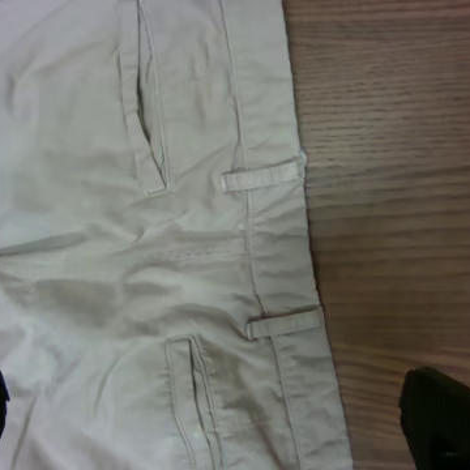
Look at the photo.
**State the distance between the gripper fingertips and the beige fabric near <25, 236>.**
303 mm

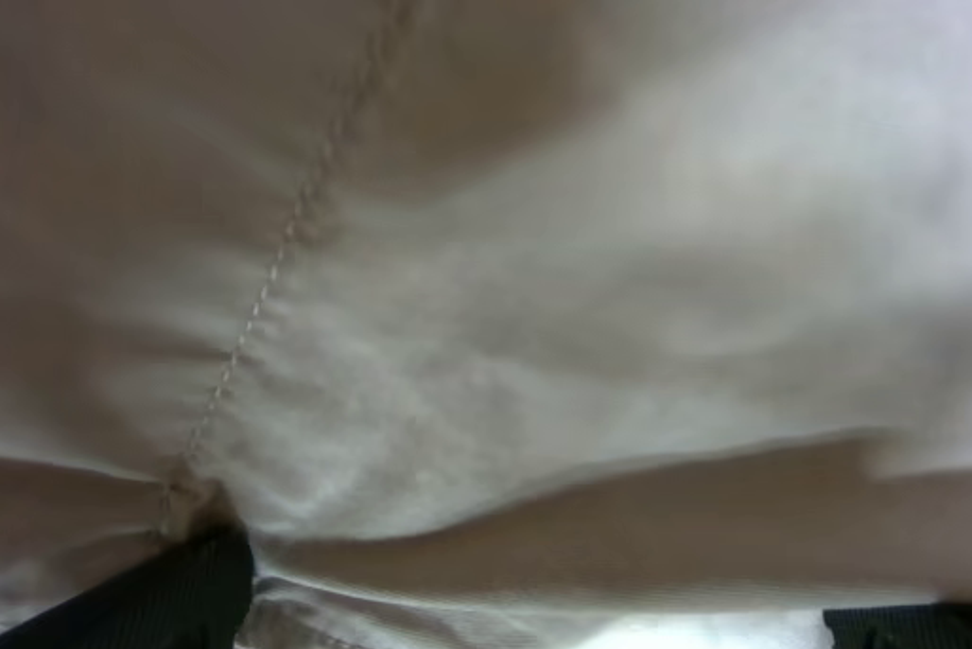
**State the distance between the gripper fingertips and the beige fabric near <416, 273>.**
50 mm

